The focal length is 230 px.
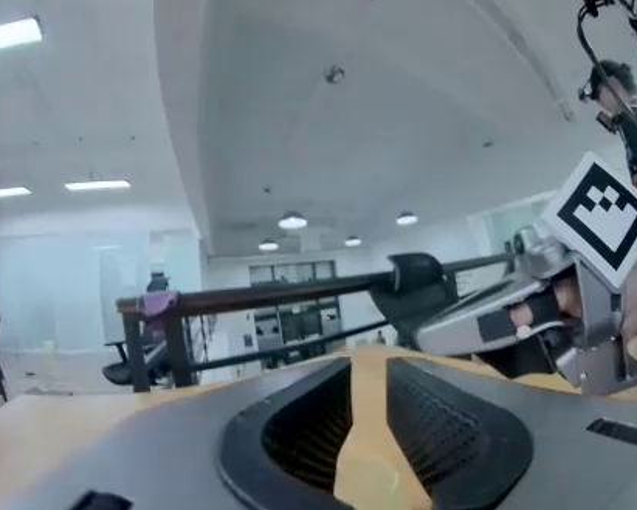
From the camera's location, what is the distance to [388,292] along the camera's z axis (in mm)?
940

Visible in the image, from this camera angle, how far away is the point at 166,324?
2.347ft

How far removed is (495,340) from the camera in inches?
5.38

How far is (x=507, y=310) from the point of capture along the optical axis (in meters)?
0.133

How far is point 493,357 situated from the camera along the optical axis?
164 mm

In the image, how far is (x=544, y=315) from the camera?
4.64 inches

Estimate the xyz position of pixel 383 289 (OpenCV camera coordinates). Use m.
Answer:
(0.271, 0.146, 0.948)

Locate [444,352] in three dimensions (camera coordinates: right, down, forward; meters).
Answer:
(0.100, 0.082, 0.165)

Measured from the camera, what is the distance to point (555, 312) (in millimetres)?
114

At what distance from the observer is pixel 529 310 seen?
124mm

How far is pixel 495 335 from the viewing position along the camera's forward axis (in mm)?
137
